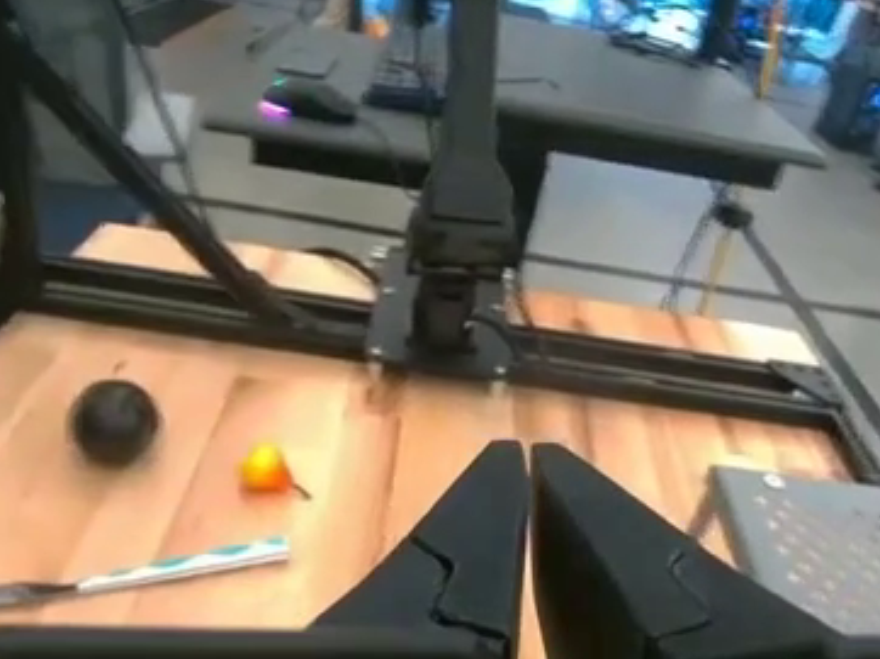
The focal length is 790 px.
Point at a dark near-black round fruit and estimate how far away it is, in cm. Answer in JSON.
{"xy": [113, 412], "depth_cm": 52.2}
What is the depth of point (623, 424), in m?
0.683
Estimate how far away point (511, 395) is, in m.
0.690
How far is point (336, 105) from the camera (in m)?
1.022
